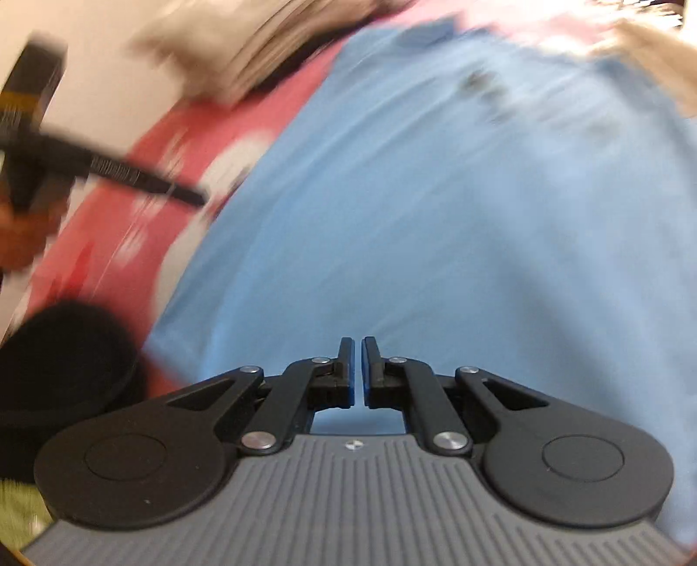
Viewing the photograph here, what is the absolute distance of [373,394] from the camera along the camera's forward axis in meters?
0.096

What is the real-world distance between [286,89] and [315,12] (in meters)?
0.136

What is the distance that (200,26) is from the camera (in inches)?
11.52

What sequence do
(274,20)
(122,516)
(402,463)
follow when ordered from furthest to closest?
(274,20) → (402,463) → (122,516)

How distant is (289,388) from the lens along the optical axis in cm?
8.3

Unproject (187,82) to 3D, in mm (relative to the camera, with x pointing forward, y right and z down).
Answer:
(309, -200, -251)

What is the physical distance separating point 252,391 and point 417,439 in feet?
0.150

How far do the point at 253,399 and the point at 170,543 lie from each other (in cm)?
5.3

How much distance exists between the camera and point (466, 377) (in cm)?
8.9

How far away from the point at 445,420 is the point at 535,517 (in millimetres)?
31

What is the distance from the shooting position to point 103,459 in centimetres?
4.5

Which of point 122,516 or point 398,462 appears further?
point 398,462

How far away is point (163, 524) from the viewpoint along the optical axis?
3.6cm

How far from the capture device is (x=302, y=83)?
0.355 meters

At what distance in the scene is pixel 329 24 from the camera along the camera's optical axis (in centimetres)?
34.8

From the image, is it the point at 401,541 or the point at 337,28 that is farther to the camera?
the point at 337,28

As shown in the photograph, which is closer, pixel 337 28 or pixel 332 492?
pixel 332 492

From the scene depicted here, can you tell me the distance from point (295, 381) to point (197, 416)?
1.21 inches

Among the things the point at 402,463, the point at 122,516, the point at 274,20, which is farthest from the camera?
the point at 274,20

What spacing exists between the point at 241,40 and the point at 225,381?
41.9 centimetres

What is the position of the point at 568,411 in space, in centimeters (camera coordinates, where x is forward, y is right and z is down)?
(6.2, 5.1, 2.9)

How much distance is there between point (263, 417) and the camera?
6.8 cm

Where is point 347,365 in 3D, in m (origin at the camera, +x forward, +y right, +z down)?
(0.108, -0.001, 0.025)
